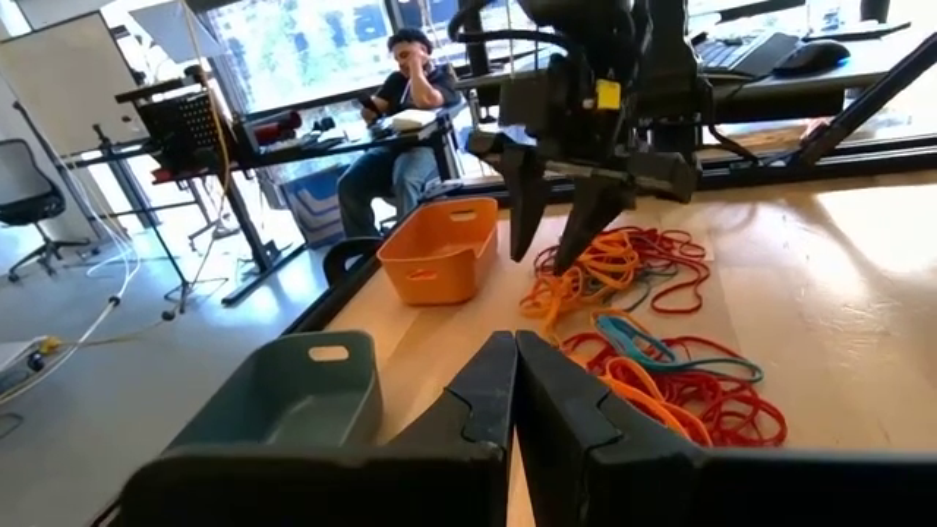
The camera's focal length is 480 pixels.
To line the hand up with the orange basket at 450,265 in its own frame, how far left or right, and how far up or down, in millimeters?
Left: 33 millimeters, down: 99 millimeters
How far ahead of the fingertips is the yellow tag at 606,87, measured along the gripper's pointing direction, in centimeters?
24.8 centimeters
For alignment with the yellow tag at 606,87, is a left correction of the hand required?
No
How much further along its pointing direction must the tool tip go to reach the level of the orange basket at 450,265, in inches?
13.1 inches
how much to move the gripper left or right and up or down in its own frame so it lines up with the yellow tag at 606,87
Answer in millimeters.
Right: 80 millimeters, up: 61 millimeters
